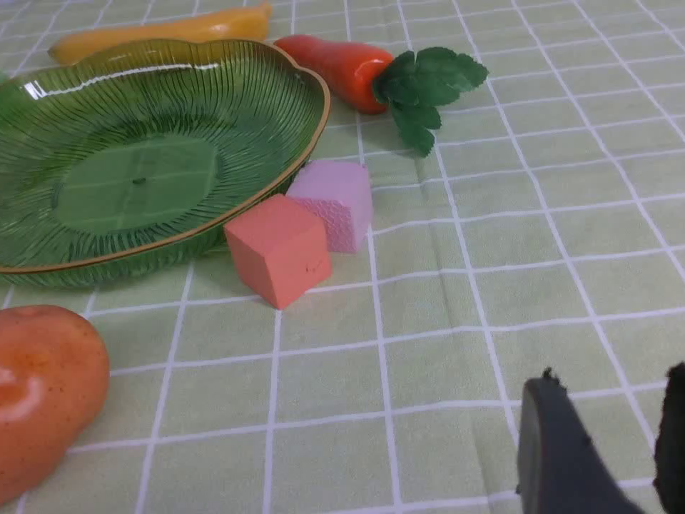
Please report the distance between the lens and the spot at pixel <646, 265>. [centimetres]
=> 30.5 centimetres
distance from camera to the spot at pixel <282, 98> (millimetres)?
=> 439 millimetres
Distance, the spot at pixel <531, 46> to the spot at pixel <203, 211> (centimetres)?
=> 28.3 centimetres
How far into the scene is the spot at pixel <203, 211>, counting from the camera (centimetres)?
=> 37.9 centimetres
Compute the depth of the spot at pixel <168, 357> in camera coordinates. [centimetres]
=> 29.9 centimetres
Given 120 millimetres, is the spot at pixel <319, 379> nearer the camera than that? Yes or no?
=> No
